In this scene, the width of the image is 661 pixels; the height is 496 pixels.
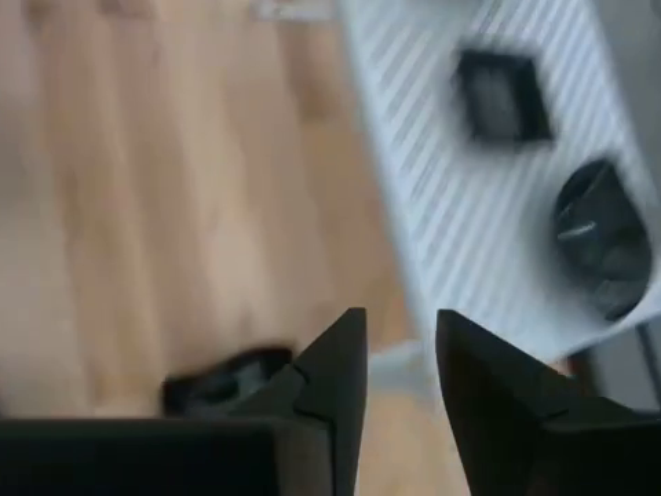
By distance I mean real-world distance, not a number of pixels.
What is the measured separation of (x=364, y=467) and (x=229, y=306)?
0.16m

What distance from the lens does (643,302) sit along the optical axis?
266mm

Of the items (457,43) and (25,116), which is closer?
(457,43)

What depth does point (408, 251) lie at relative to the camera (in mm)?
223

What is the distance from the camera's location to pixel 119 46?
0.33 m

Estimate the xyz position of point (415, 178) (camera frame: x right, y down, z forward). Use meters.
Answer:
(0.045, -0.036, 0.231)

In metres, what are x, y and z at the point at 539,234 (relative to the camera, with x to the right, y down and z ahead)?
(0.124, -0.008, 0.256)

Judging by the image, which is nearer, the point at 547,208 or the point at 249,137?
the point at 547,208

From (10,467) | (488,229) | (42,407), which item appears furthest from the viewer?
(42,407)

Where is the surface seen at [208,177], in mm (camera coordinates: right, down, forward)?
(-88, -52, 332)

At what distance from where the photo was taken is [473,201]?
0.24 m

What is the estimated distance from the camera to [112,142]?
1.024 ft

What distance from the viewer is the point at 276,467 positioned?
0.04 meters

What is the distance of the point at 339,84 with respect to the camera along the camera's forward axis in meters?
0.39

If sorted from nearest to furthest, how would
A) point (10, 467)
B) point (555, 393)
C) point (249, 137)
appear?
1. point (10, 467)
2. point (555, 393)
3. point (249, 137)

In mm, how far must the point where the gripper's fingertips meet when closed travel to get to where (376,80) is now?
166

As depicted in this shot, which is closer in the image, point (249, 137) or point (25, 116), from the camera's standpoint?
point (25, 116)

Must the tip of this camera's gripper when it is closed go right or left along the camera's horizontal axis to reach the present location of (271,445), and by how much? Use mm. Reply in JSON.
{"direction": "left", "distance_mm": 23}

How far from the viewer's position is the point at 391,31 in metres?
0.24

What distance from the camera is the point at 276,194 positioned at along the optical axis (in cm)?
34.7

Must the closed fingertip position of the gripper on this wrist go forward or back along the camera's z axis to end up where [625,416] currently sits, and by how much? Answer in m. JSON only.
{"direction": "back", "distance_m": 0.052}

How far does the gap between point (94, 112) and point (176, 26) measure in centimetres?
9.4

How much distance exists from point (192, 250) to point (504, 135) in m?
0.22

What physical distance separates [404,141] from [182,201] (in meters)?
0.17

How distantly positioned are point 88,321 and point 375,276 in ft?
0.67

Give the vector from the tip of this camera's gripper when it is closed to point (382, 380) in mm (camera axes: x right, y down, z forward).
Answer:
(23, 85, 240)

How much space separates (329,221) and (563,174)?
17.4 centimetres
